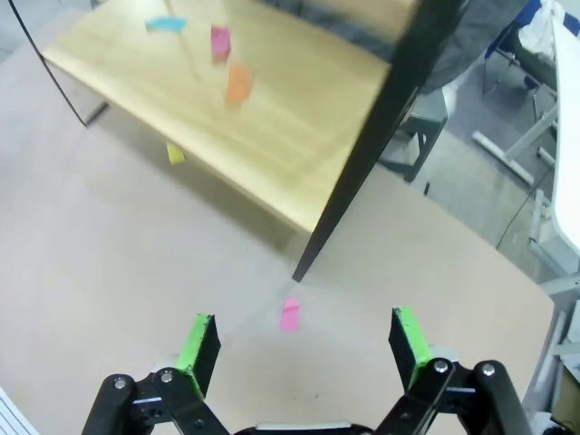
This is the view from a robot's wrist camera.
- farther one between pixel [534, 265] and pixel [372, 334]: pixel [534, 265]
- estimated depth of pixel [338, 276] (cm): 39.5
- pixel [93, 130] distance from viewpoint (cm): 43.1
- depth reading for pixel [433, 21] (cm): 6.9
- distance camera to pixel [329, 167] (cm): 25.7
